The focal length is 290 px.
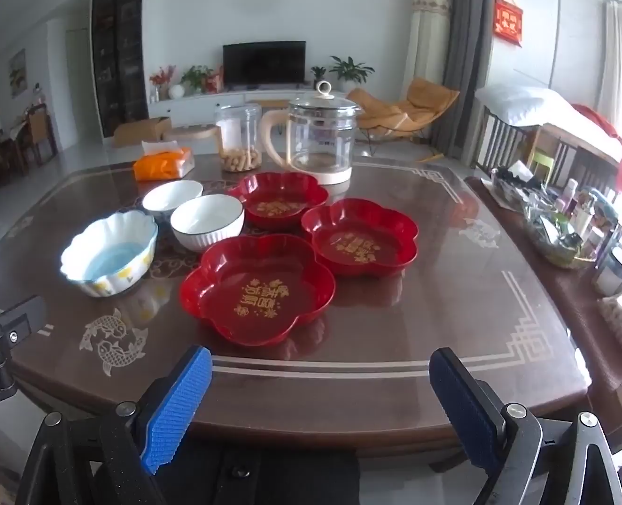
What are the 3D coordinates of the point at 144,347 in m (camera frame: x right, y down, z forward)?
(-0.200, 0.111, 0.292)

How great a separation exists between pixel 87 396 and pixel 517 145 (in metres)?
2.42

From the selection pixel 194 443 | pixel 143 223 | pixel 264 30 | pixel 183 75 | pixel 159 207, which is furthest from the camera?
pixel 183 75

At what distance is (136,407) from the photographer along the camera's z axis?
6.5 cm

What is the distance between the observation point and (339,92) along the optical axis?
105.07 inches

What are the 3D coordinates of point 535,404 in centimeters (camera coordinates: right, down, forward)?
(26.8, 17.7, 23.1)

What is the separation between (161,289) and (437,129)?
9.205 ft

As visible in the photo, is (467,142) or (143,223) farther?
(467,142)

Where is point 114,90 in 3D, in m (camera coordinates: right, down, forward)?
(-2.365, -1.991, 2.498)

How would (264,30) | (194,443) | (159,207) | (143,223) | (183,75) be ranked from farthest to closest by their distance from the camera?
1. (183,75)
2. (264,30)
3. (159,207)
4. (143,223)
5. (194,443)

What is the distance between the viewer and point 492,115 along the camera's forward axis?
1.86 m

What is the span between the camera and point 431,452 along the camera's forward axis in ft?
0.80

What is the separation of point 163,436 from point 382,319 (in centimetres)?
30.9

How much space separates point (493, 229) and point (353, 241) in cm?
32.4

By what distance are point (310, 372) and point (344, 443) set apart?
83 millimetres

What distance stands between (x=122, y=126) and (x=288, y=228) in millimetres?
3152

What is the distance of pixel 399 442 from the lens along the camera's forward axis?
9.14 inches

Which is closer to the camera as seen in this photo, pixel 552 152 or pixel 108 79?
pixel 552 152

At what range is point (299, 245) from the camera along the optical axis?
1.288 ft

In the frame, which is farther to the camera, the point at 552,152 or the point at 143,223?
the point at 552,152

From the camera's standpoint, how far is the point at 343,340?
12.50 inches

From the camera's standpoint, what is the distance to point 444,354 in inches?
3.65

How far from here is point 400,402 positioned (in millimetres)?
256
